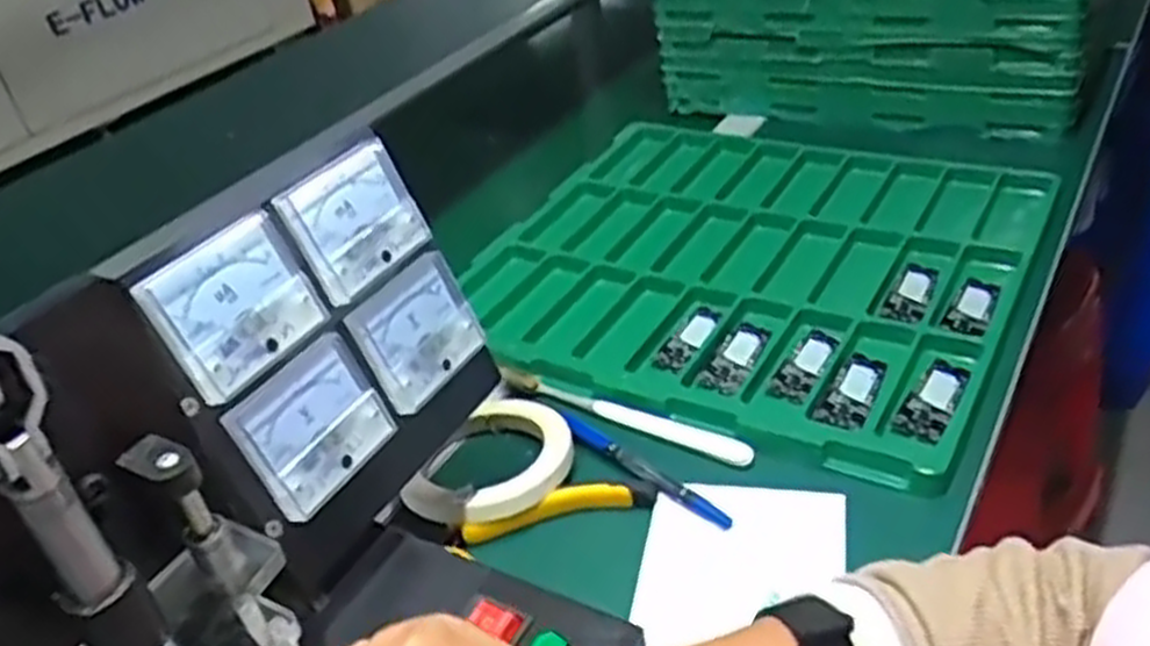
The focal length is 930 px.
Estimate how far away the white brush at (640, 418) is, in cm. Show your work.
Opposite edges: (500, 368), (754, 459)
Physical span across the line of sight ≈ 17.3 cm
Apparent span = √((754 - 500)² + (459 - 368)²) = 270 px
Distance from the camera = focal length · physical span / apparent span = 930 · 17.3 / 270 = 59.6 cm
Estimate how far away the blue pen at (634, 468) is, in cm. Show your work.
Opposite edges: (559, 413), (732, 525)
Physical span across the line of sight ≈ 12.2 cm
Apparent span = √((732 - 559)² + (525 - 413)²) = 206 px
Distance from the camera = focal length · physical span / apparent span = 930 · 12.2 / 206 = 55.1 cm
